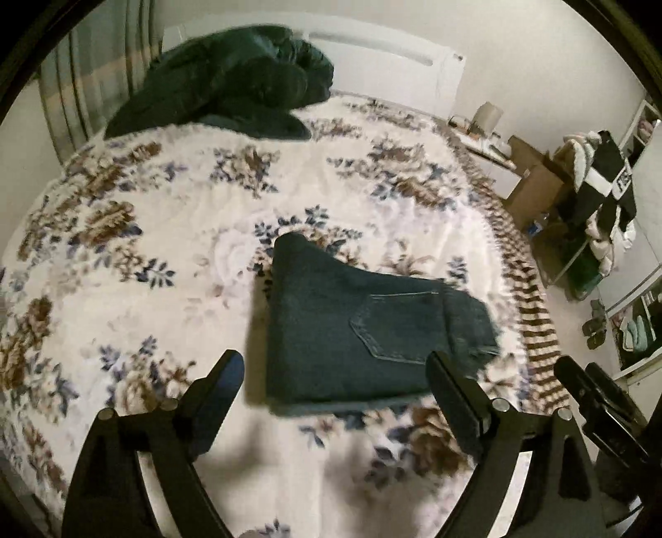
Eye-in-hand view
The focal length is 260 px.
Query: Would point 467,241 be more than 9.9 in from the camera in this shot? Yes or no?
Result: yes
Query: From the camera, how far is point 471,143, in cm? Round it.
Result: ~108 cm
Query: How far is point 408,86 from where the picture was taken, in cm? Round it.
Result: ~104 cm
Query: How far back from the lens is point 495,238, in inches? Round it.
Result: ~23 in
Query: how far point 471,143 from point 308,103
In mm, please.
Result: ~904 mm
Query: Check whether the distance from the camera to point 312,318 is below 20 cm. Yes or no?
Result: no
